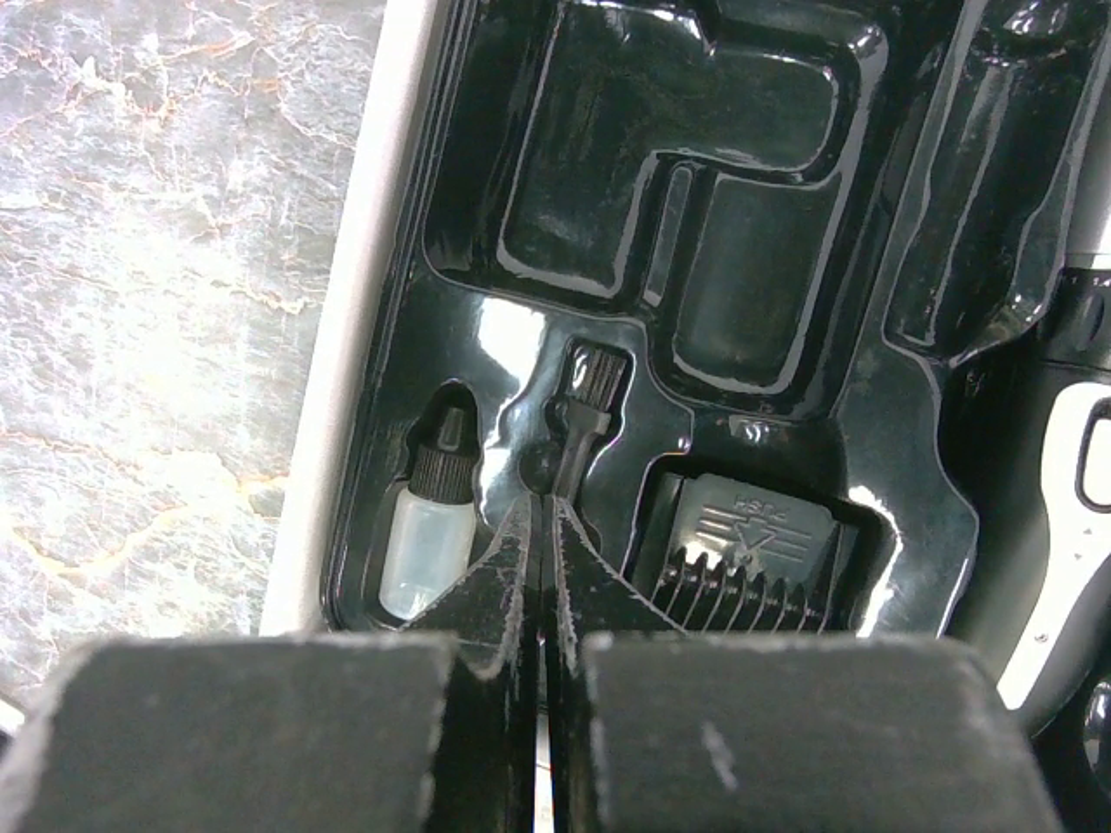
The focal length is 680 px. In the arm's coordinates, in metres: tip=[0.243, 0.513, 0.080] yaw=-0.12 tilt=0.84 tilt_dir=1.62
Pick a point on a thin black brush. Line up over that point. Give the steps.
Thin black brush: pixel (582, 391)
Spot straight below the gripper: (583, 477)
Gap right in the image ~ 0.008 m
Gap up in the image ~ 0.026 m
Image right, in the arm's axes = (cos(yaw), sin(yaw)) = (cos(-0.12), sin(-0.12)) = (0.993, -0.120)
Image up, in the arm's axes = (-sin(yaw), cos(yaw)) = (0.120, 0.993)
Move = gap right * image right + gap up * image up = 0.008 * (0.993, -0.120) + 0.026 * (0.120, 0.993) = (0.011, 0.025) m
Target = tip + move = (0.243, 0.513) + (0.011, 0.025) = (0.254, 0.538) m
Distance to move = sqrt(0.011**2 + 0.025**2) = 0.027 m
Lined up already (within 0.02 m)? 0.027 >= 0.02, so no
